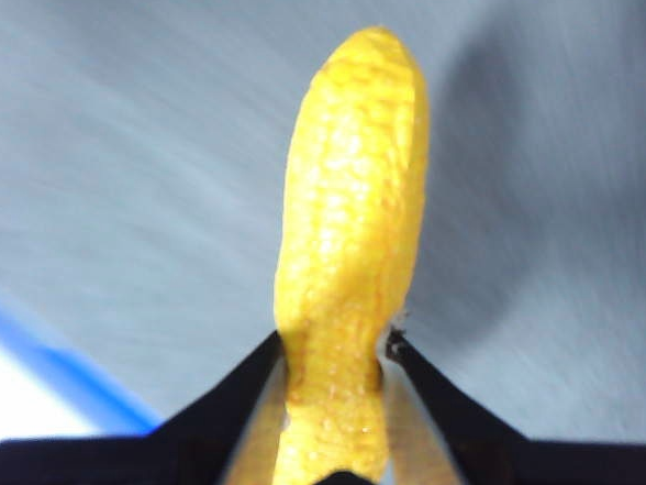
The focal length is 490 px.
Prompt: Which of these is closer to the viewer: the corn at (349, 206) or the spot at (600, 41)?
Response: The corn at (349, 206).

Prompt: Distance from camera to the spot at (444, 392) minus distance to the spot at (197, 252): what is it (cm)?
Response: -13.7 centimetres.

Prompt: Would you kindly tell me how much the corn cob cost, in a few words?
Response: Sorry, I can't tell its price.

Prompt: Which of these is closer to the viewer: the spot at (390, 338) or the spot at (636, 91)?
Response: The spot at (390, 338).

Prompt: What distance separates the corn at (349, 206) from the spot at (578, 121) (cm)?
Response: 12.7 centimetres.

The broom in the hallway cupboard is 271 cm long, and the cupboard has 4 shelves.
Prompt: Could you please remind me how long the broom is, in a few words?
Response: It is 271 cm long.

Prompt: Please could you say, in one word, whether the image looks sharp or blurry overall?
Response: Blurry

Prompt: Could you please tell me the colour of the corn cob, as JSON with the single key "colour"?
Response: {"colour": "yellow"}

